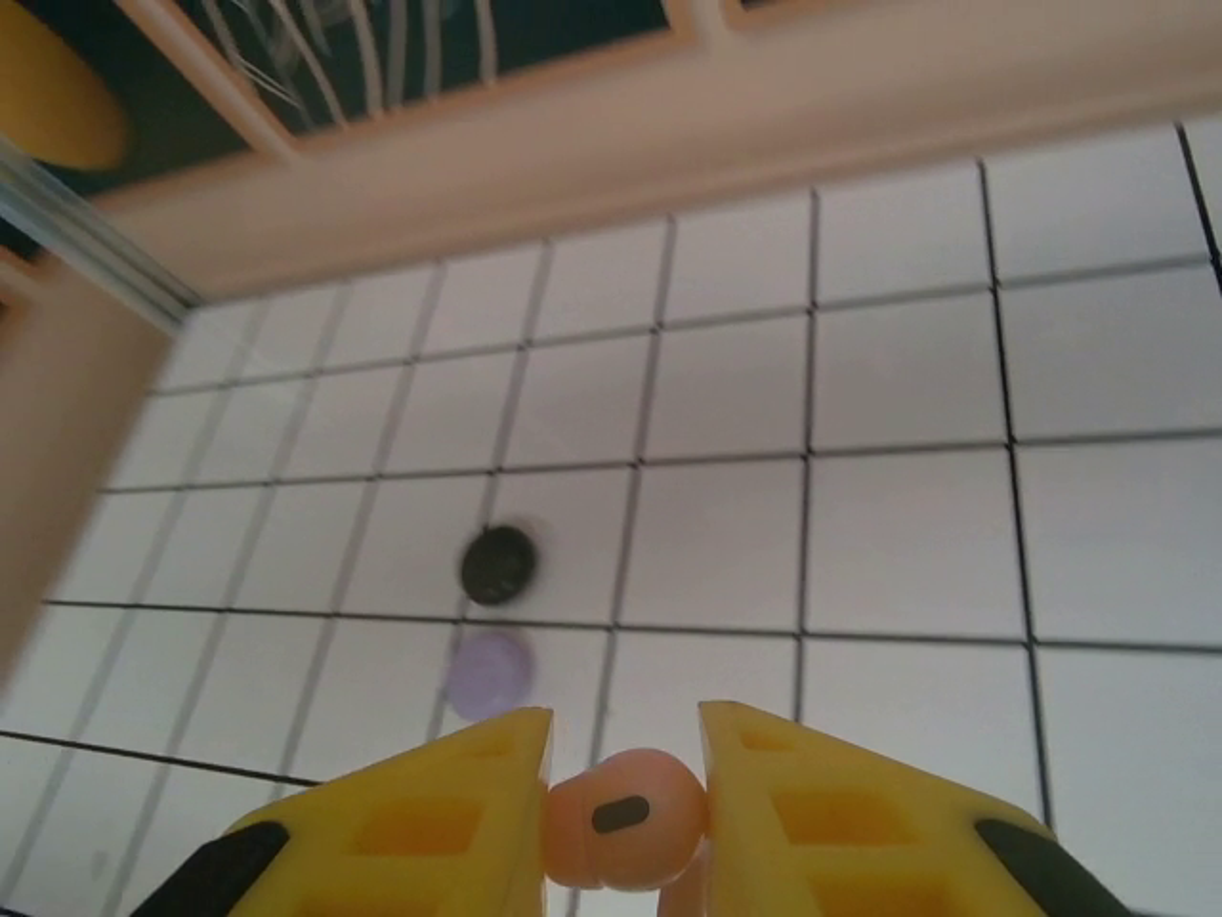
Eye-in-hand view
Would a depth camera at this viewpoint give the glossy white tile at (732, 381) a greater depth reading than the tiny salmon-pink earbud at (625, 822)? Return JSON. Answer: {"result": "yes"}
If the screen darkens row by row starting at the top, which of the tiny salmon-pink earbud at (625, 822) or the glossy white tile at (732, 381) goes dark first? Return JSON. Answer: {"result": "the glossy white tile"}
